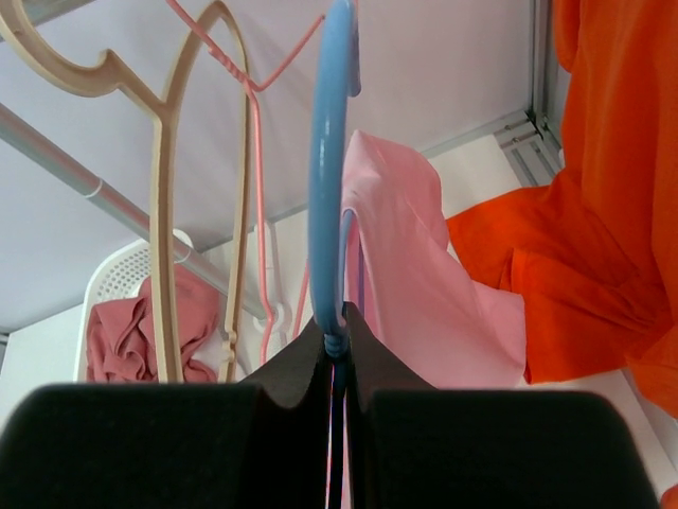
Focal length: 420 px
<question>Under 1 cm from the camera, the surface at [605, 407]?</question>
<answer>No.</answer>
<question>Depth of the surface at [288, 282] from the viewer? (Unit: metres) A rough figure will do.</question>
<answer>Looks like 0.70 m.</answer>
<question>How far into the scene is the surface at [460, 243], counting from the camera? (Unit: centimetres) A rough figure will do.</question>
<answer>Around 61 cm.</answer>
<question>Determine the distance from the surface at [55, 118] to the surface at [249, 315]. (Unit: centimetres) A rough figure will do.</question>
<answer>Best guess: 38 cm.</answer>
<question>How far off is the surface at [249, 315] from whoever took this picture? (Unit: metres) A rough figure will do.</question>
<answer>About 0.69 m.</answer>
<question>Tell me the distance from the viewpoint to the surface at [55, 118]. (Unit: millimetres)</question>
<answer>Maybe 521 mm.</answer>
